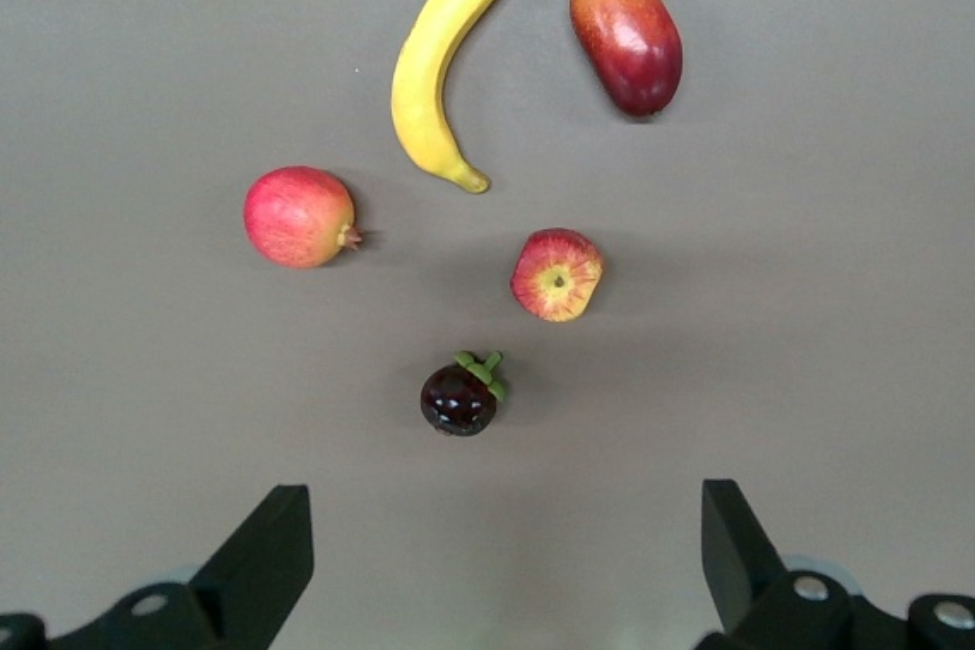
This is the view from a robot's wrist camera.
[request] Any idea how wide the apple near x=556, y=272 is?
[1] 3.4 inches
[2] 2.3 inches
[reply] [2] 2.3 inches
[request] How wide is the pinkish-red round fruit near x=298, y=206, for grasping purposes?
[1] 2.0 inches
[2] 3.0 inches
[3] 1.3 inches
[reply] [2] 3.0 inches
